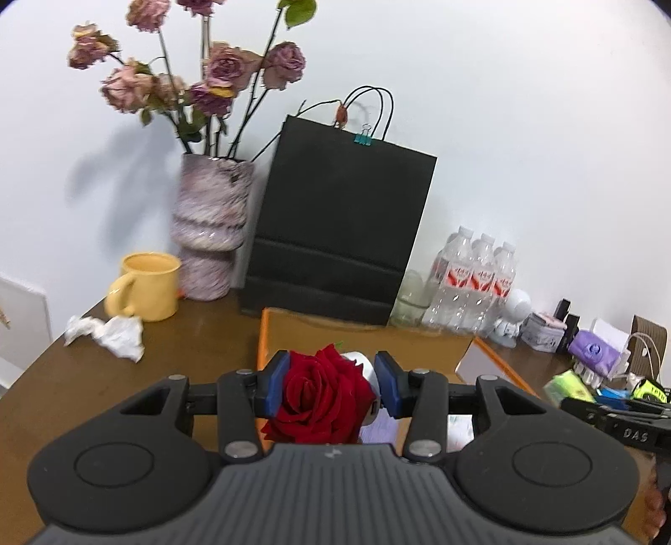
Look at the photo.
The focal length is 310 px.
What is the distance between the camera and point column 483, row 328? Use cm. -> 68.2 centimeters.
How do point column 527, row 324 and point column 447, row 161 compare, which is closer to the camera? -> Point column 447, row 161.
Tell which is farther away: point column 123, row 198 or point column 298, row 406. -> Point column 123, row 198.
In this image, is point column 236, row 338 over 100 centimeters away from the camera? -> No.
